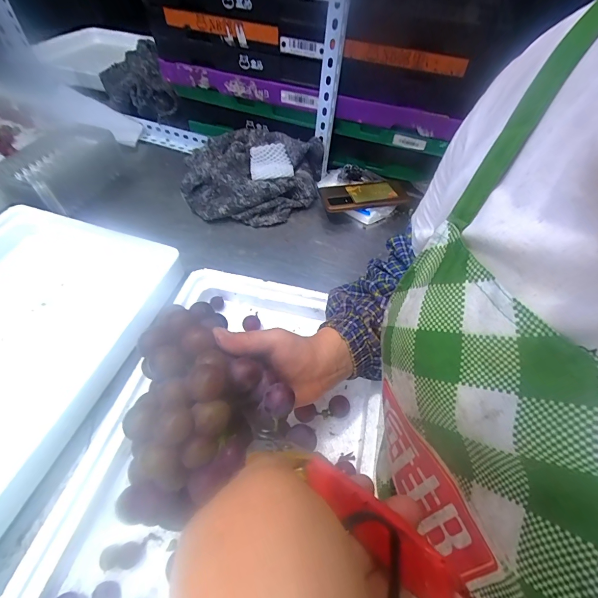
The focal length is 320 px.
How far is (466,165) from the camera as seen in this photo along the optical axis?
0.23 m

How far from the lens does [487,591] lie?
6.70 inches

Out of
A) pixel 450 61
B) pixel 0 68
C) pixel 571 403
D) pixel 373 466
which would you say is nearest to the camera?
pixel 571 403

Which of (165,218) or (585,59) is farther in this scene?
(165,218)

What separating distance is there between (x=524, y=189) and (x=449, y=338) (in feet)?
0.31

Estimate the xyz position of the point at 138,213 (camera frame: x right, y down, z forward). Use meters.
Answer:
(-0.300, -0.162, 0.609)

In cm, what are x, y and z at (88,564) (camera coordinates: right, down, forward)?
(-19.6, 24.8, 31.5)

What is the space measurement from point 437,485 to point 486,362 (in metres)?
0.09

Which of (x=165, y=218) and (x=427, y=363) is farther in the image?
(x=165, y=218)

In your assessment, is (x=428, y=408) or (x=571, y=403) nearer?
(x=571, y=403)

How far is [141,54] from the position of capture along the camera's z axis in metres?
0.68

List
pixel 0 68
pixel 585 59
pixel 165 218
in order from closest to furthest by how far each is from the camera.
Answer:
pixel 585 59, pixel 165 218, pixel 0 68

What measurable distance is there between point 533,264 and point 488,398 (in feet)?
0.24

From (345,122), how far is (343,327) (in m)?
0.44

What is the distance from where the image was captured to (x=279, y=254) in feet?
1.85

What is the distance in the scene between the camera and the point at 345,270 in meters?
0.55

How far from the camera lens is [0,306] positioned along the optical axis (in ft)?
1.48

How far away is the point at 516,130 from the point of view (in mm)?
185

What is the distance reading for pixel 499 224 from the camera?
0.608ft

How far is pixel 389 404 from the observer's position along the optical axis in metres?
0.25

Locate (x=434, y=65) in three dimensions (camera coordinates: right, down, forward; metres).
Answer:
(0.203, -0.350, 0.468)

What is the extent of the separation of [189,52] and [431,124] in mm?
465

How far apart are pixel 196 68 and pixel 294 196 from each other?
11.67 inches
